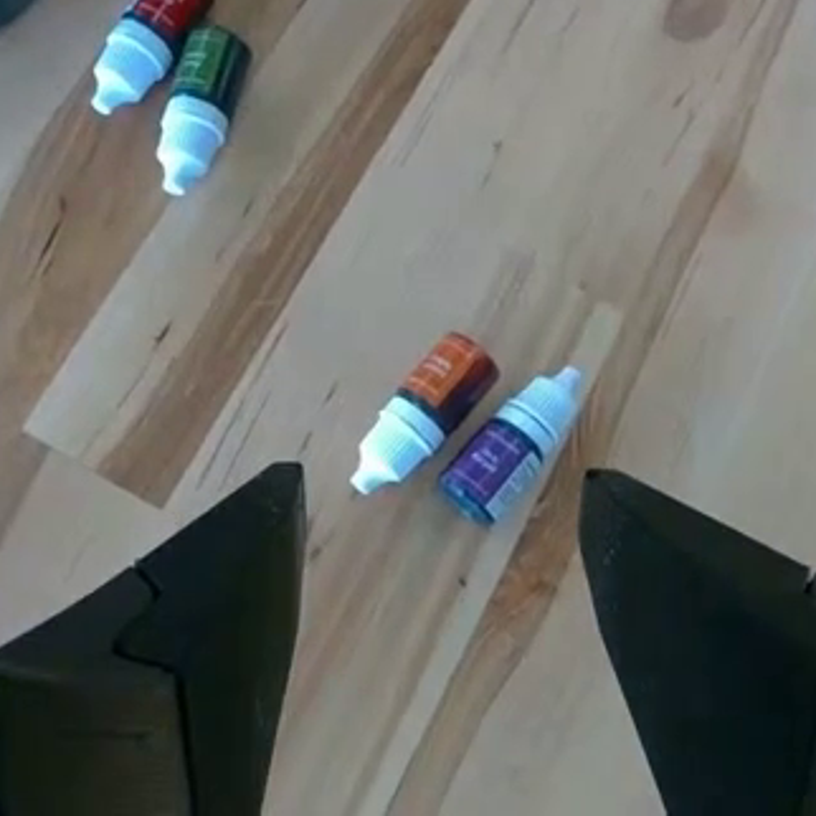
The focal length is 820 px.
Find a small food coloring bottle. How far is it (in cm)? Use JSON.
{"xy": [447, 383], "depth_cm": 21.3}
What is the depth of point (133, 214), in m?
0.235
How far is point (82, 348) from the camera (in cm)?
22.4
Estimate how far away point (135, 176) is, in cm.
23.7
